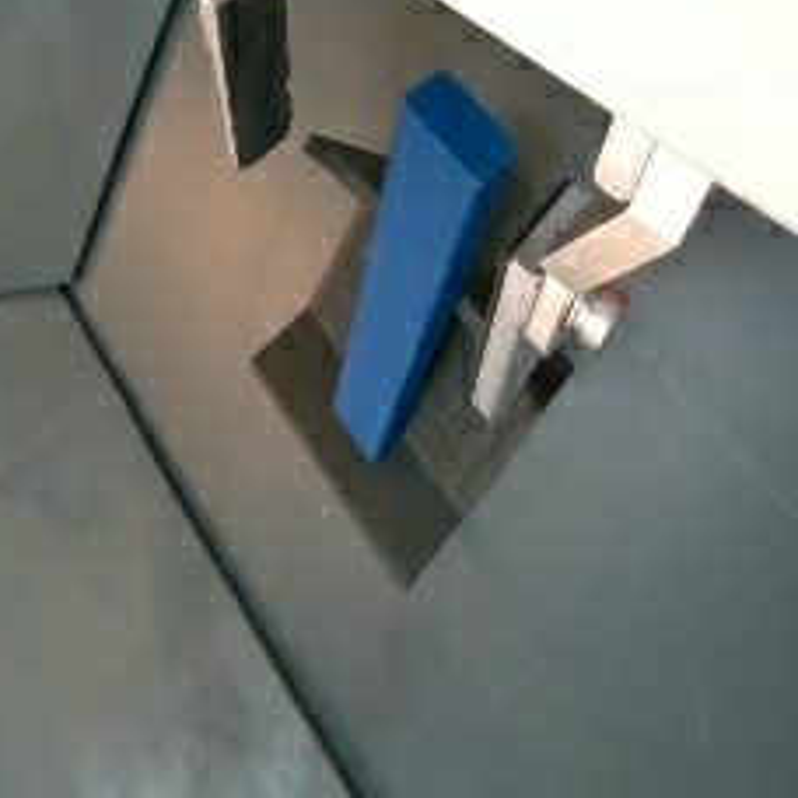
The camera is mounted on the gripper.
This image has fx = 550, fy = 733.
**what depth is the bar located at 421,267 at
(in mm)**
184 mm

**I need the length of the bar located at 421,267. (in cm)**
14.6 cm

